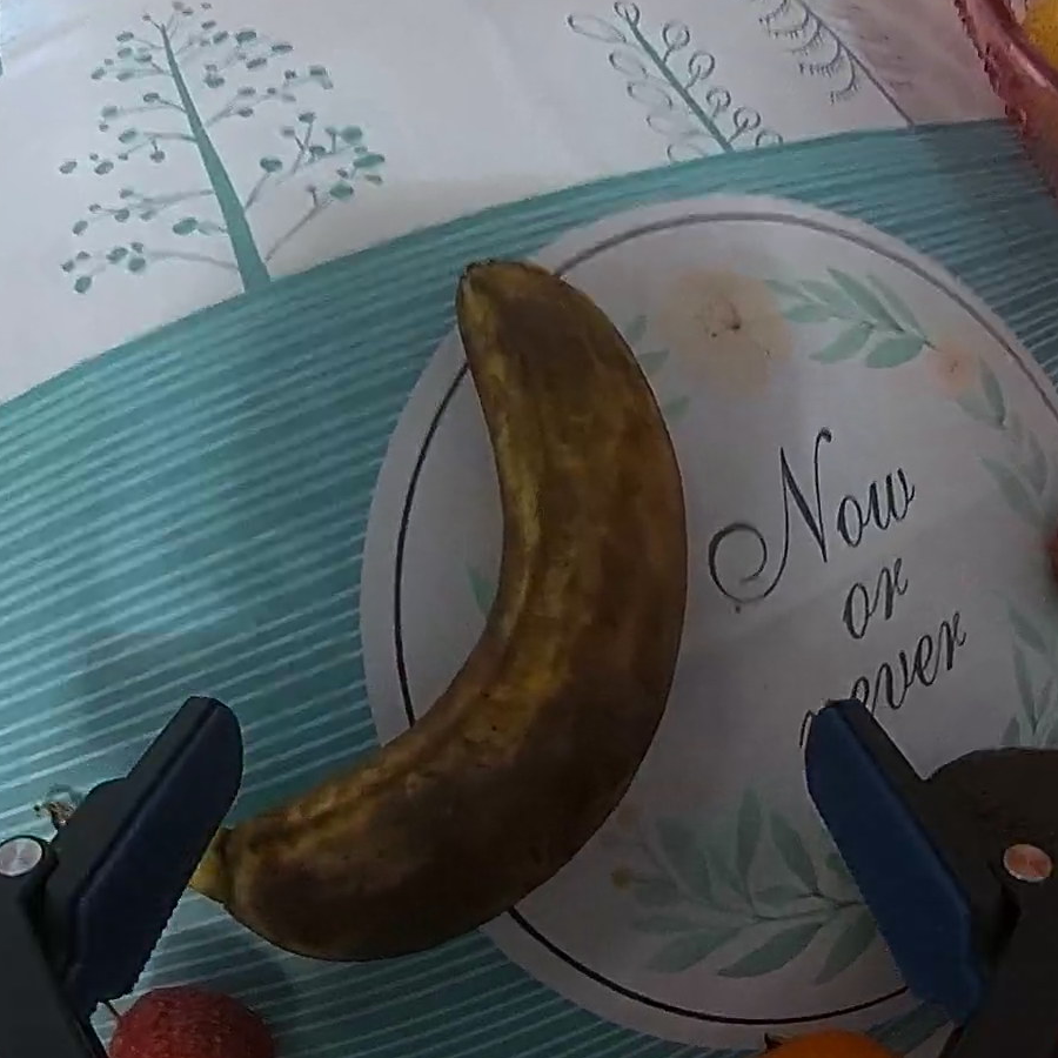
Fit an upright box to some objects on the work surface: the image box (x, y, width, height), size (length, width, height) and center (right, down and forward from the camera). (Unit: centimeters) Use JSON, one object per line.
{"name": "brown banana", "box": [193, 261, 495, 698], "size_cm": [12.5, 5.8, 2.9], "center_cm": [-0.7, 1.7, 12.1]}

